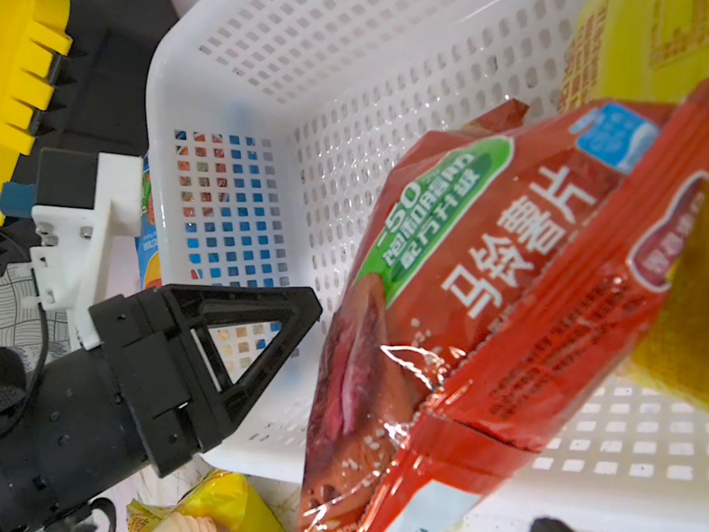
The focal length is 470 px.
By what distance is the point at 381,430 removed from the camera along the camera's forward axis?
118mm

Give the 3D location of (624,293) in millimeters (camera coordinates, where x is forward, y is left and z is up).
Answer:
(101, -54, -6)

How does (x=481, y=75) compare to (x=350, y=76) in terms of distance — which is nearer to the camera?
(x=481, y=75)

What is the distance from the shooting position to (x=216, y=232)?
1.091 feet

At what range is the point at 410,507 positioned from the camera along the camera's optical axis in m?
0.117

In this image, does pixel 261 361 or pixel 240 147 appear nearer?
pixel 261 361

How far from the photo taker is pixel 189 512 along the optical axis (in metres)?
0.343

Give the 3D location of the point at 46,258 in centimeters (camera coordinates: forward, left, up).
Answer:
(20.3, 14.3, 0.3)

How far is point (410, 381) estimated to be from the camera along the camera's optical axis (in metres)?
0.115

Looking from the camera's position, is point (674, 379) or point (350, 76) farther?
point (350, 76)

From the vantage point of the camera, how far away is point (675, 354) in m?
0.131

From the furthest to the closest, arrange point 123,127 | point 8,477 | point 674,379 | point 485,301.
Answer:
point 123,127 → point 8,477 → point 674,379 → point 485,301

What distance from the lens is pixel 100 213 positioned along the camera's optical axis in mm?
205

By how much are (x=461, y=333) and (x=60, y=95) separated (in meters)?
0.405

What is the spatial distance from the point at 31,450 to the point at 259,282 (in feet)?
0.664

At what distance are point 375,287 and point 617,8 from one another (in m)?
0.122

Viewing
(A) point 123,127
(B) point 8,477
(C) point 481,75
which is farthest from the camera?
(A) point 123,127

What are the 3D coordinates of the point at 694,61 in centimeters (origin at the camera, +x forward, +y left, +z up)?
(12.8, -8.4, 4.8)

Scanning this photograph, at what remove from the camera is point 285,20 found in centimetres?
28.3

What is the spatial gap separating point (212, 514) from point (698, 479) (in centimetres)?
30.5

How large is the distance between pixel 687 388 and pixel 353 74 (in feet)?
0.872

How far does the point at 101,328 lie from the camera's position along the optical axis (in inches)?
6.47

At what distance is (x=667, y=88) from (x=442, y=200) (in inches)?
2.70
